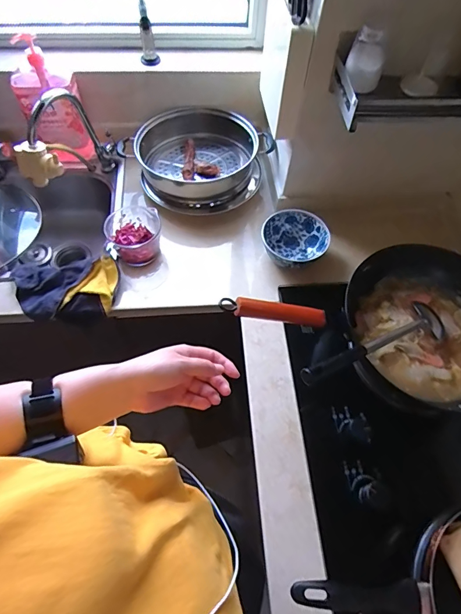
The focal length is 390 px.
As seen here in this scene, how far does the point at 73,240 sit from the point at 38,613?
39.62 inches

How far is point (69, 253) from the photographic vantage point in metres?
1.07

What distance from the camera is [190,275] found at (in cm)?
111.3

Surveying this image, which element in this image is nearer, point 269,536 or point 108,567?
point 108,567

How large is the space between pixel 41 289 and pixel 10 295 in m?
0.06

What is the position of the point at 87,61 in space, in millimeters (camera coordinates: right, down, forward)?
(-362, -621, 979)

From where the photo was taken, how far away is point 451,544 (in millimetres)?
532

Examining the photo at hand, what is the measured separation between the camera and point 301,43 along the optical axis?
0.63 meters

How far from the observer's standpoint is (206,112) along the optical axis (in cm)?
97.4

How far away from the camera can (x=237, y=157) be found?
1.00 m

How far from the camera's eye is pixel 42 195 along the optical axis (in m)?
1.03

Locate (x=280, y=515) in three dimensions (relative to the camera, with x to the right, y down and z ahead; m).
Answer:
(0.081, 0.335, 0.622)

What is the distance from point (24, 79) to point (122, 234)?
423 millimetres

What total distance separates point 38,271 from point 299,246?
0.57 meters

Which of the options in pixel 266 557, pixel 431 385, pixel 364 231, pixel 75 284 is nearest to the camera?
pixel 266 557

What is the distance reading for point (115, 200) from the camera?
39.96 inches

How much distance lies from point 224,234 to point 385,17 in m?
0.54

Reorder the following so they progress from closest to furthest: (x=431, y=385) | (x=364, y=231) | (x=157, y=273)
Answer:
(x=431, y=385) < (x=157, y=273) < (x=364, y=231)

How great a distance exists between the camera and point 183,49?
0.92 meters

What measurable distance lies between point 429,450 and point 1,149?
1.25m

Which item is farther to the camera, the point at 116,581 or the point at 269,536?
the point at 269,536

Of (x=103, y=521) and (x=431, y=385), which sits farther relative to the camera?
(x=431, y=385)

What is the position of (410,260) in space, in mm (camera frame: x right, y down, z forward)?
(335, -86, 722)
